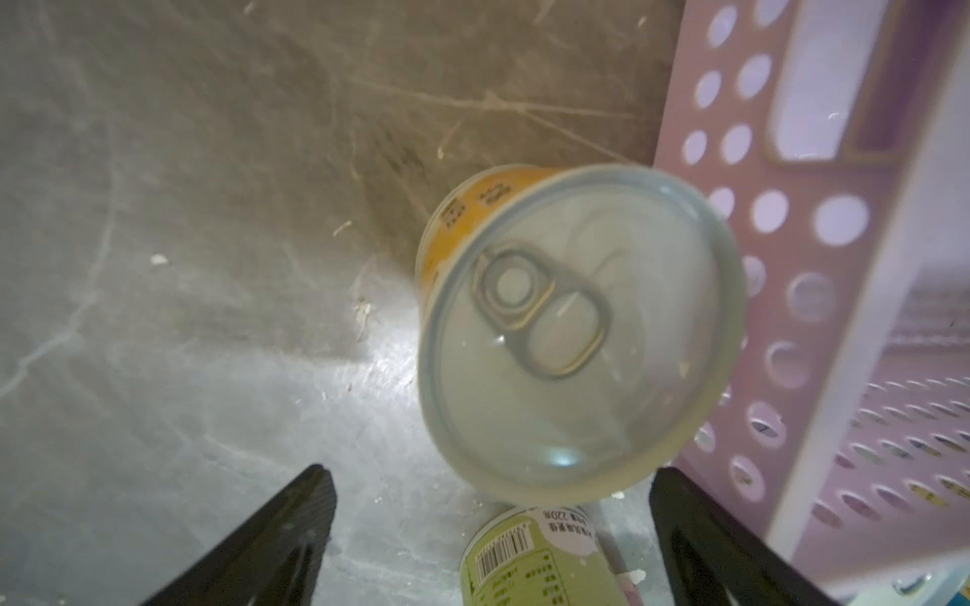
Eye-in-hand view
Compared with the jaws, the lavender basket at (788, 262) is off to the right.
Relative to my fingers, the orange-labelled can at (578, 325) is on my right.
